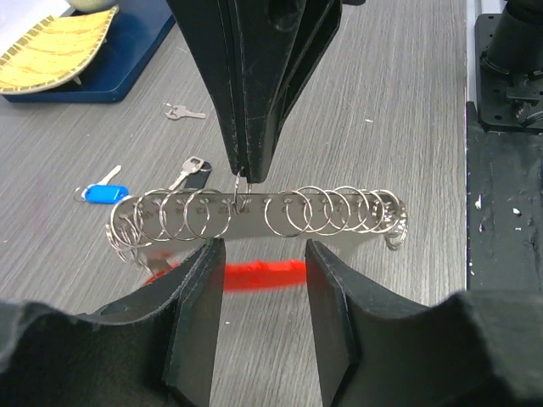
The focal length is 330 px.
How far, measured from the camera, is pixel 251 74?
10.2 cm

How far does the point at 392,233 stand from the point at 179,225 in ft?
0.36

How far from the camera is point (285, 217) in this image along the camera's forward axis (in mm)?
158

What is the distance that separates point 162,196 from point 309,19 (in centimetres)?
9.3

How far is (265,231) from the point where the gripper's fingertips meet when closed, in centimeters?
1.0

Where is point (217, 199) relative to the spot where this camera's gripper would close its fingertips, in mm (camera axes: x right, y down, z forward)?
(-22, -21, 3)

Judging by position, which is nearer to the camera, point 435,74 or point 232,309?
point 232,309

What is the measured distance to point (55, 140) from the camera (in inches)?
16.63

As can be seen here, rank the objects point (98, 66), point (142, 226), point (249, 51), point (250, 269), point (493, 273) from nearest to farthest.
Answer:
point (249, 51)
point (142, 226)
point (250, 269)
point (493, 273)
point (98, 66)

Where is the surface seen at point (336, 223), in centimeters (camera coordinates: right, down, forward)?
(3.1, 0.9, 16.3)

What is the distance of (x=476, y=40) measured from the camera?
15.61 inches

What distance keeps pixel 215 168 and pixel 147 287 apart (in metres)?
0.27

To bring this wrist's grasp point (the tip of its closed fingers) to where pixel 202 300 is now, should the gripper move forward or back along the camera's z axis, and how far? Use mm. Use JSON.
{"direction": "back", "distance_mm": 52}

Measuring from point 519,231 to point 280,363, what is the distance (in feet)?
0.71

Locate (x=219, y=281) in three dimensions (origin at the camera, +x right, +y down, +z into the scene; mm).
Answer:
(-21, 31, 133)

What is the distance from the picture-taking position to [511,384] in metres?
0.03

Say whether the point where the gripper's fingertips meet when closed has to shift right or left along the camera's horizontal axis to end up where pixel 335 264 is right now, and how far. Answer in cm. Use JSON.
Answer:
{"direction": "right", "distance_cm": 2.4}

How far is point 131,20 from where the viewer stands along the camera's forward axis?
0.56m

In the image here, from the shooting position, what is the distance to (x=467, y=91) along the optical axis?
36.1 centimetres

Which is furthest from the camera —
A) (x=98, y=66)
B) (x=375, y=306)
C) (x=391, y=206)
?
(x=98, y=66)

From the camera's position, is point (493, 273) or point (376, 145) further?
point (376, 145)

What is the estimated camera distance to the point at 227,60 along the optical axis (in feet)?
0.33

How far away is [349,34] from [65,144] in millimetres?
399

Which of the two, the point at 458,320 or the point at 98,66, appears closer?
the point at 458,320

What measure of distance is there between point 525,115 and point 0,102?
0.68m

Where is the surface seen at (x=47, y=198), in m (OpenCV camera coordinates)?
(-0.250, -0.007, 0.368)

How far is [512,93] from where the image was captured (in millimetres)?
332
